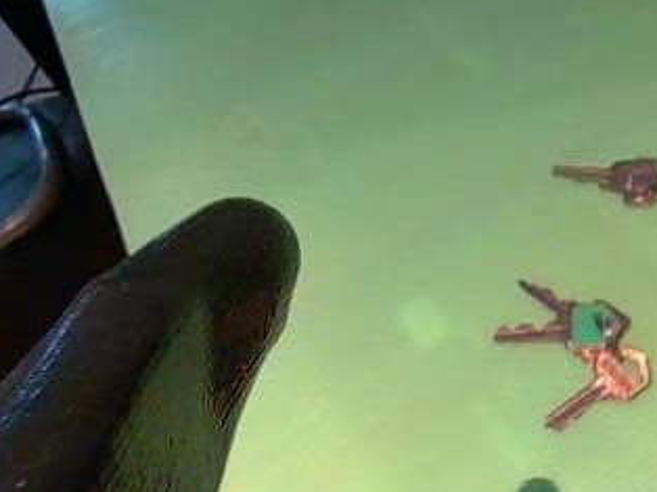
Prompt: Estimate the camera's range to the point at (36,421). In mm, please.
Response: Somewhere near 68 mm.

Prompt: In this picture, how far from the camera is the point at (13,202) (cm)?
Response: 91.2 cm.

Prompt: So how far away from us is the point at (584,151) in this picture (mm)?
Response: About 388 mm.

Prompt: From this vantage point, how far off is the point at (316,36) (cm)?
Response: 51.8 cm from the camera.

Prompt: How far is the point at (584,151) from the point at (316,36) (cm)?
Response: approx 19.9 cm

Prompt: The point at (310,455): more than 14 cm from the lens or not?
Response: Yes.

